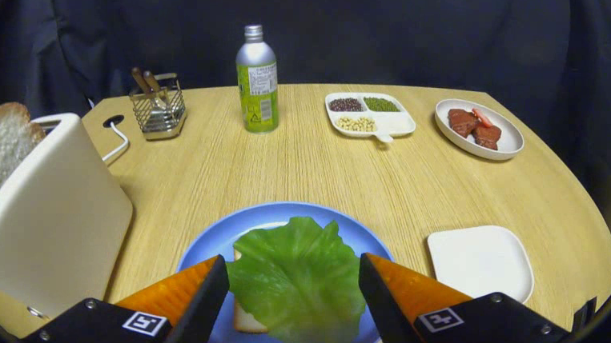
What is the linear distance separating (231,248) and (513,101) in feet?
3.271

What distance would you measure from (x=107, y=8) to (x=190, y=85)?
447mm

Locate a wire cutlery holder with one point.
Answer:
[158,107]

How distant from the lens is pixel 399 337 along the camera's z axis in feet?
0.244

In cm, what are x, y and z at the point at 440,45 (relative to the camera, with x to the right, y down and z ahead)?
(38.3, -38.9, 57.7)

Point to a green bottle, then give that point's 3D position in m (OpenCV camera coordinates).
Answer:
[257, 83], at (-0.072, -0.151, 0.368)

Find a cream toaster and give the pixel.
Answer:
(50,223)

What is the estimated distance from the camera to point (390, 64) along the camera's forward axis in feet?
2.071

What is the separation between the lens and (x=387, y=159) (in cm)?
39.2

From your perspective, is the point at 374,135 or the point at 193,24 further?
the point at 193,24

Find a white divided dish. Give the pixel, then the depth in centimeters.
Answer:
(371,115), 46.6 centimeters

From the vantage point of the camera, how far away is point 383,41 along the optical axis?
58.4 cm

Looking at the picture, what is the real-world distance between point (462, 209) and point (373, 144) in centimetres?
18.9

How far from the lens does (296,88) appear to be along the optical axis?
0.592m

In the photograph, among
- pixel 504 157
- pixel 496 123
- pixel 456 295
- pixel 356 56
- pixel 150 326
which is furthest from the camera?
pixel 356 56

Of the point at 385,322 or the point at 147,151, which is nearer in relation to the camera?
the point at 385,322

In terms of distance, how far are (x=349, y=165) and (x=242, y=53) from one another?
0.817 ft

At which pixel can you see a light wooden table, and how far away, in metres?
(319, 175), 0.362 metres

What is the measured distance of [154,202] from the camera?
1.009 ft

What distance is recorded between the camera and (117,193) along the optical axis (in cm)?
24.0

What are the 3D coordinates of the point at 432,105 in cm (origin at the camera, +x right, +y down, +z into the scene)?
(29.8, -17.2, 54.4)

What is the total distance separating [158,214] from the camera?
0.961 ft

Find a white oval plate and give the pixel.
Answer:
[479,131]
